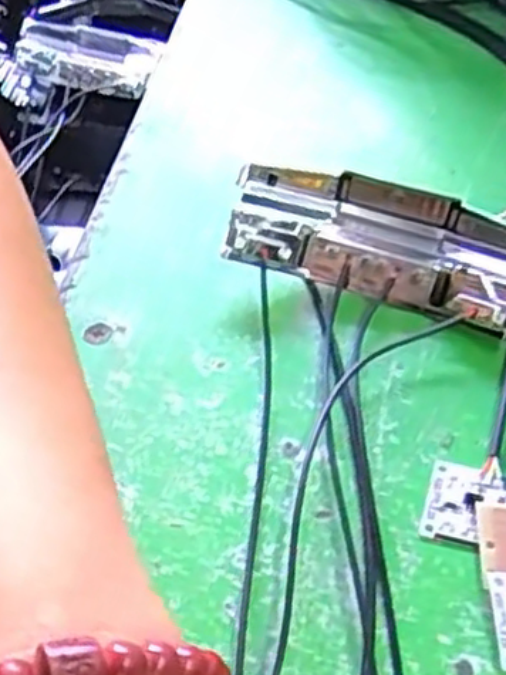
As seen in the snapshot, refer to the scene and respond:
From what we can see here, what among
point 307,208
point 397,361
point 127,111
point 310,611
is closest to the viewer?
point 310,611

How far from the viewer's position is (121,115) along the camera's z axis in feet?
1.87

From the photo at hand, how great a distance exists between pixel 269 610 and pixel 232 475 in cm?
4.3

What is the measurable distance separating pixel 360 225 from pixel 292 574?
12.4cm

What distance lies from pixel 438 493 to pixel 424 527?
11mm

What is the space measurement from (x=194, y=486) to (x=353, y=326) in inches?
3.02

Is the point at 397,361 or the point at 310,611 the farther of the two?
the point at 397,361

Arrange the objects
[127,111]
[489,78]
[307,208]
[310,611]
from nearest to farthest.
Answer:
[310,611]
[307,208]
[489,78]
[127,111]

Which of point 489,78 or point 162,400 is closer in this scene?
point 162,400

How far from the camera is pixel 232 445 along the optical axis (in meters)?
0.26

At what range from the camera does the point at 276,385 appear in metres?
0.28

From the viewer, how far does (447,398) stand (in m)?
0.27

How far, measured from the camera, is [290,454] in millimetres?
262

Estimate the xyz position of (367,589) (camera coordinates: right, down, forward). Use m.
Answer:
(0.030, 0.066, 0.232)

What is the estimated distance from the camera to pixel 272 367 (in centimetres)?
28.4

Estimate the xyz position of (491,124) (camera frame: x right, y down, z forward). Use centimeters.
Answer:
(10.0, -8.9, 39.5)

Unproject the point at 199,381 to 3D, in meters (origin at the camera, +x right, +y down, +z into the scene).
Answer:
(-0.017, 0.014, 0.282)

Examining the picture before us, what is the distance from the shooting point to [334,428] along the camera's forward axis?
264 mm

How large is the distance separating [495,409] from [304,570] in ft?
0.25

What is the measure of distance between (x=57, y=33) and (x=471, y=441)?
44.5cm

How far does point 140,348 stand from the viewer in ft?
0.95

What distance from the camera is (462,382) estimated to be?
27.5 centimetres

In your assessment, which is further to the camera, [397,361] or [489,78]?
[489,78]
